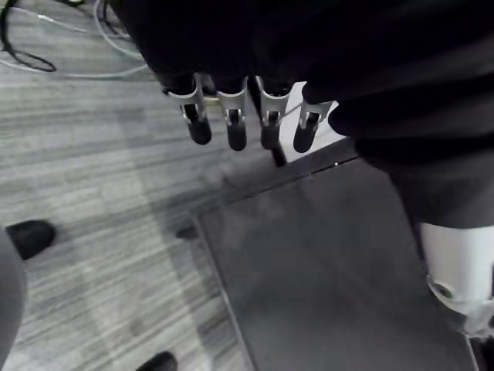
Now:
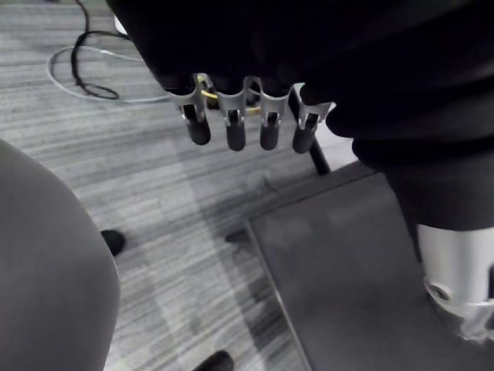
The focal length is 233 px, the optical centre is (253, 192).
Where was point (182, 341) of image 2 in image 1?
[120, 342]
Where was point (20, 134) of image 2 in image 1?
out of view
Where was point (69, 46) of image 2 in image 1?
[1, 7]
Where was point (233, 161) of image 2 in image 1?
[191, 152]
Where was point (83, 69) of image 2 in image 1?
[14, 34]
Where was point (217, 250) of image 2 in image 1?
[166, 246]
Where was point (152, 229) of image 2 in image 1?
[90, 222]
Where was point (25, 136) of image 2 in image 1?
out of view
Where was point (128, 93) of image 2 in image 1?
[68, 66]
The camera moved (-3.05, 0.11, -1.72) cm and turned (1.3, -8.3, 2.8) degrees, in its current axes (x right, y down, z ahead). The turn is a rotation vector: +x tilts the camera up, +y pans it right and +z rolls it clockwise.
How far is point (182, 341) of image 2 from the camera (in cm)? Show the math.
In image 1: (120, 342)
Lens distortion: small
Corrected for the turn = (120, 342) rotated by (-1.3, 8.3, -2.8) degrees = (167, 345)
Parallax in x = 167 − 182 = -15 px
Pixels from centre = 167 − 253 = -86 px
Depth = (focal length × move right − pixels from centre × move ahead) ÷ parallax = (233 × (-3.05) − (-86) × (-1.72)) ÷ (-15) = (-710.65 − 147.92) ÷ (-15) = -858.57 ÷ (-15) = 57.2 cm
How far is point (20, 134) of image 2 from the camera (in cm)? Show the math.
In image 1: out of view, so can't triangulate
Estimated depth ≈ 55.7 cm
